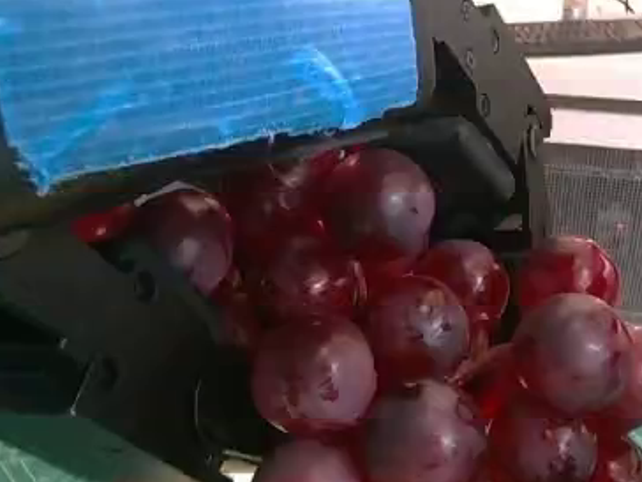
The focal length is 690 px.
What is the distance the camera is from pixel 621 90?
3.442 feet

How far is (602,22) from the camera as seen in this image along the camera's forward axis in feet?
3.936

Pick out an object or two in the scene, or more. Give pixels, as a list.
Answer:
- grapes (452, 428)

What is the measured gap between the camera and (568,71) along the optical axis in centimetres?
106.7

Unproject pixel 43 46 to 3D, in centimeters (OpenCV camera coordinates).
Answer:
(-2.1, -1.5, 5.5)

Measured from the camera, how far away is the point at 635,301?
4.283ft

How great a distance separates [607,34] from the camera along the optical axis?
1137 millimetres

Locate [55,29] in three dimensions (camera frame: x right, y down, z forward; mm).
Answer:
(-20, -16, 56)

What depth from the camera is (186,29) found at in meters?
0.062

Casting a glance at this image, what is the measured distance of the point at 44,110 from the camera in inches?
2.23

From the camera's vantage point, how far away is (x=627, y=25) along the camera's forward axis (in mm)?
1173
